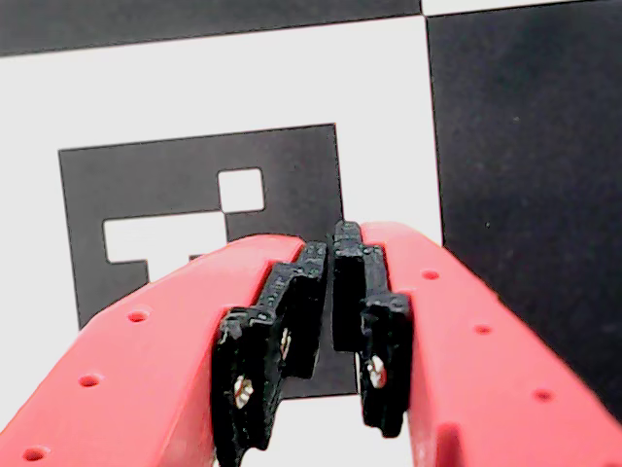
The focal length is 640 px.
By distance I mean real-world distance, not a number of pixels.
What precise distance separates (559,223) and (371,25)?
32 mm

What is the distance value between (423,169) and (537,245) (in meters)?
0.016

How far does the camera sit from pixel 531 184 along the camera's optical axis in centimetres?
7.4

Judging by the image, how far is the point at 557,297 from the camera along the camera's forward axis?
76 millimetres

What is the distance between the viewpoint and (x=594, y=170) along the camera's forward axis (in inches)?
2.91

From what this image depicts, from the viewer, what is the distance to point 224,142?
0.076 metres

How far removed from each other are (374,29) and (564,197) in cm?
3.0

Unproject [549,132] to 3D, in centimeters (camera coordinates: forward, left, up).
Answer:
(7.4, -2.5, 1.1)

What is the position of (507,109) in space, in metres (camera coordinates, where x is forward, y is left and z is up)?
(0.073, -0.020, 0.014)

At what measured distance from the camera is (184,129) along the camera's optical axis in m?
0.076

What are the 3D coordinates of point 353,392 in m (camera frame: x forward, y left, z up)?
(0.079, -0.003, -0.020)

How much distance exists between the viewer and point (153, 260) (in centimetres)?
7.8

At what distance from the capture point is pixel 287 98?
7.5cm

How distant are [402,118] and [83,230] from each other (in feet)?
0.136

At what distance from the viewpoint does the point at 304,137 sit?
7.6 centimetres

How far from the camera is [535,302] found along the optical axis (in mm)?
76

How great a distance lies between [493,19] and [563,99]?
0.012 meters

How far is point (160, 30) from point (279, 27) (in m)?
0.014
